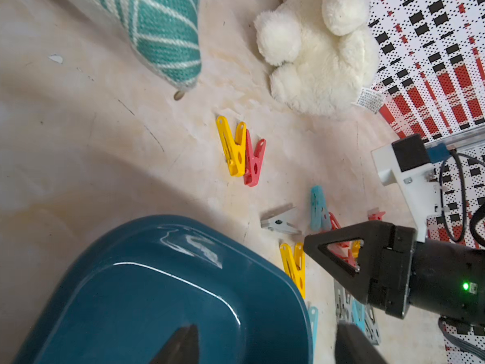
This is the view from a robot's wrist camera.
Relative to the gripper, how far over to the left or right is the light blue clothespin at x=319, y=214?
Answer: Best guess: 68 millimeters to the right.
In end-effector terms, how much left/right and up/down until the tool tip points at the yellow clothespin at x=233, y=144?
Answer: Go 30 millimeters to the left and 3 millimeters up.
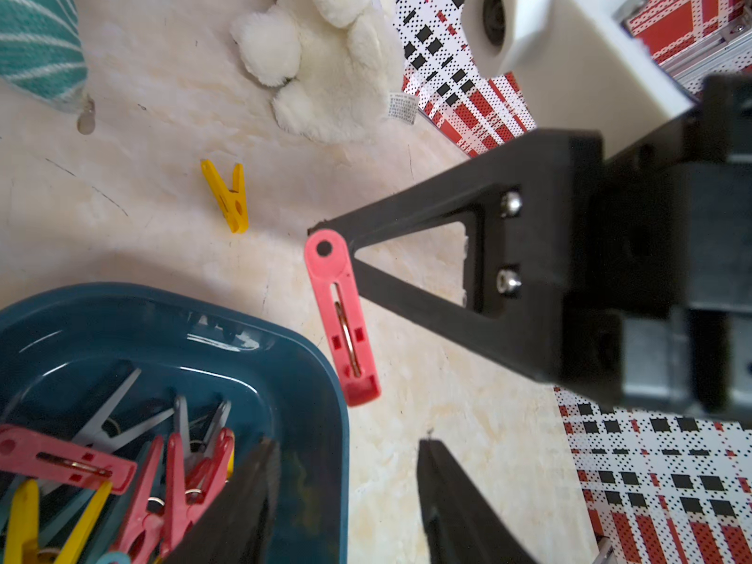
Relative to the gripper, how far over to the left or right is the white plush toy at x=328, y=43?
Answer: Best guess: 17 millimeters to the left.
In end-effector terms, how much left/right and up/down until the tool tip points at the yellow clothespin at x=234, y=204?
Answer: Go 84 millimeters to the left and 27 millimeters up.
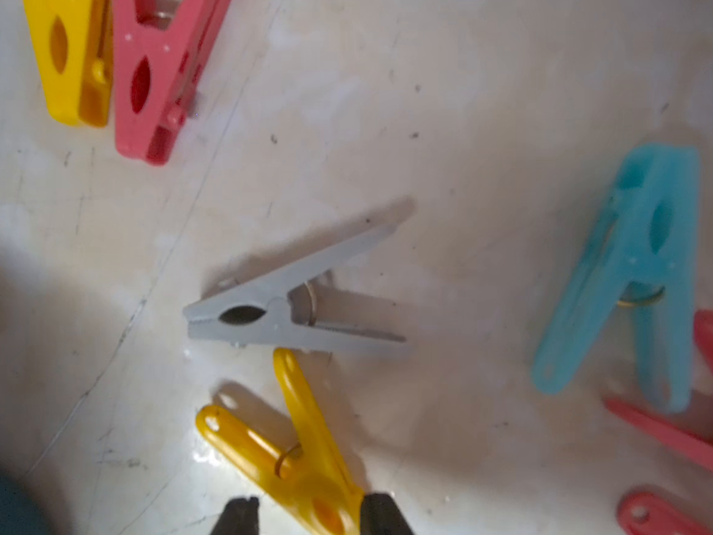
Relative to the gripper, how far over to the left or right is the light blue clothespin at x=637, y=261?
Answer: Best guess: 69 millimeters to the right.
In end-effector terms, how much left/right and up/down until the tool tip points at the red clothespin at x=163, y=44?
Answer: Go 37 millimeters to the left and 94 millimeters up.
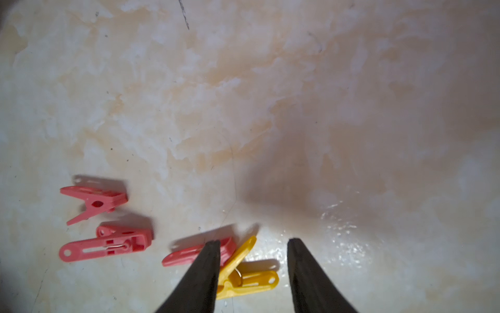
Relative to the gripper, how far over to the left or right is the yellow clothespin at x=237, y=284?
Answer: Best guess: 15 millimeters to the left.
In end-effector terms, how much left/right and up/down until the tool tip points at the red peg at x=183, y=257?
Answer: Go 55 millimeters to the left and 32 millimeters down.
